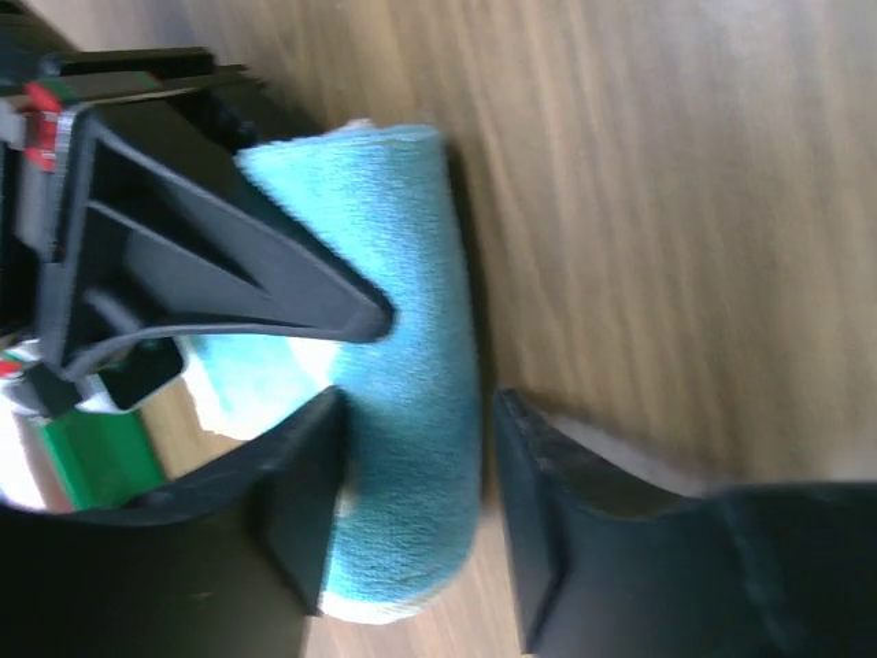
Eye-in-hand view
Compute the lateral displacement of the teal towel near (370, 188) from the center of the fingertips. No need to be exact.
Left by 1 cm.
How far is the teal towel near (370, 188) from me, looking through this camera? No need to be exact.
12 cm.
